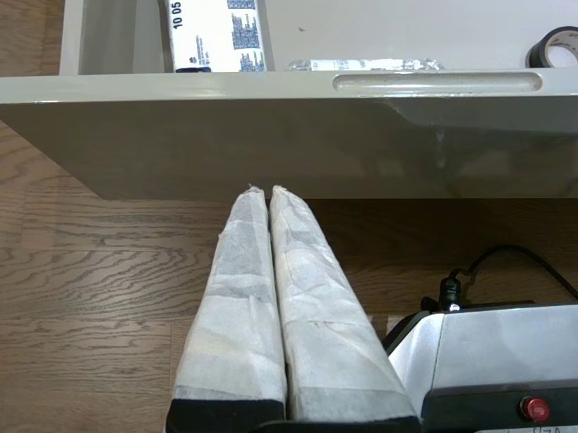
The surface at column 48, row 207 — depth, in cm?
84.2 cm

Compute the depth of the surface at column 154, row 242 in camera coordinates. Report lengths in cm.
84.5 cm

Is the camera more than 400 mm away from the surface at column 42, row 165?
yes

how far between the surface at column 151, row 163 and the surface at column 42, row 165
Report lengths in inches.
24.9 in

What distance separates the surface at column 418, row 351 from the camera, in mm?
592 mm

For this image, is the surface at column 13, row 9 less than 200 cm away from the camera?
yes

